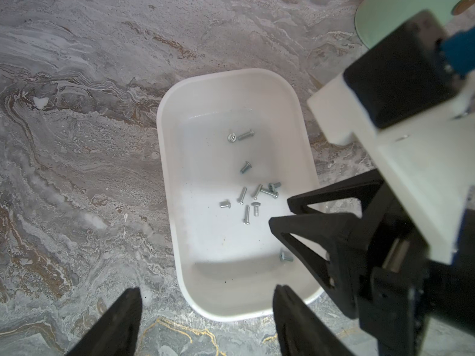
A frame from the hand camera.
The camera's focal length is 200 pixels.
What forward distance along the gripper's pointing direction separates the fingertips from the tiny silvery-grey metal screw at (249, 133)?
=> 22 centimeters
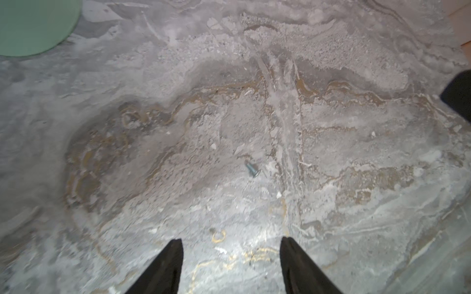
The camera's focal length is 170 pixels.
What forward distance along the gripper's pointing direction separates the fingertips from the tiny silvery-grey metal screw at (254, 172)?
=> 8 centimeters
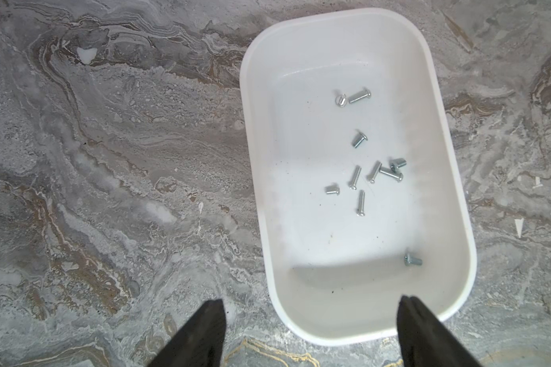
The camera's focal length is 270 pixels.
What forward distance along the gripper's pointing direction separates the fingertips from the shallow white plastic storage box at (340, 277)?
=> 12 centimeters
